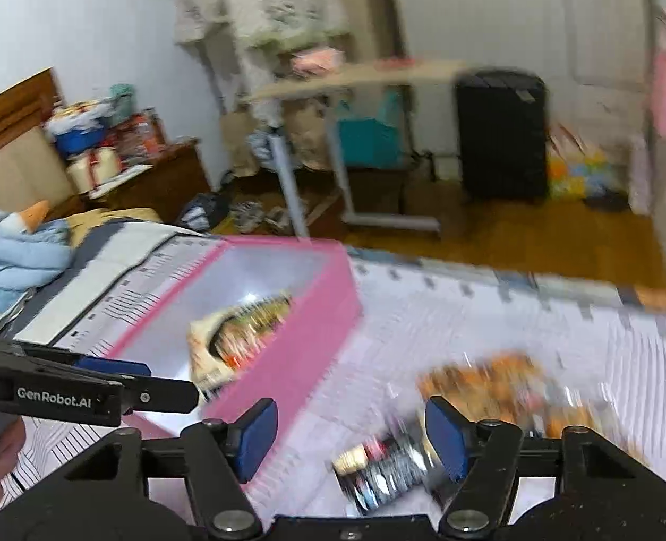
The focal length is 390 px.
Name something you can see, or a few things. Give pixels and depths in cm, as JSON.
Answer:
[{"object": "orange packets", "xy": [505, 389], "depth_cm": 31.8}, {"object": "dark packet", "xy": [388, 466], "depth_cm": 29.9}]

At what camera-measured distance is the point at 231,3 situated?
3.943 feet

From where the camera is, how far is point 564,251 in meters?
1.210

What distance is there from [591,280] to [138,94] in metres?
1.935

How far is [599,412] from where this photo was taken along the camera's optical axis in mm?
293

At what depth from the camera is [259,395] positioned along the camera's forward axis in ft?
1.140

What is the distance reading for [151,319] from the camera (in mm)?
463

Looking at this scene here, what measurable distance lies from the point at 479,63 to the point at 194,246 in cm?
133.8

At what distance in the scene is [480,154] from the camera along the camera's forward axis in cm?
145.2

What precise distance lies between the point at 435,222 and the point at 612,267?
659 mm

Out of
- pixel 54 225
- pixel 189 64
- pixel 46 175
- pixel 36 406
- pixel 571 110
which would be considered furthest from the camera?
pixel 189 64

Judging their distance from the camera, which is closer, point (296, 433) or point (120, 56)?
point (296, 433)

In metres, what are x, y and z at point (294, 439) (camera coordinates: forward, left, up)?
(0.385, 0.041, -0.174)

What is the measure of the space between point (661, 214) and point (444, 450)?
1.597 meters

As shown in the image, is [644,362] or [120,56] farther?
[120,56]

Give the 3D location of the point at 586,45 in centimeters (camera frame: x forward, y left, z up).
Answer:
(115.5, -98.0, 94.2)

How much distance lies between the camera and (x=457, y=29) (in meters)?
1.345

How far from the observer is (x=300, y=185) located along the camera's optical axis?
191.6 centimetres
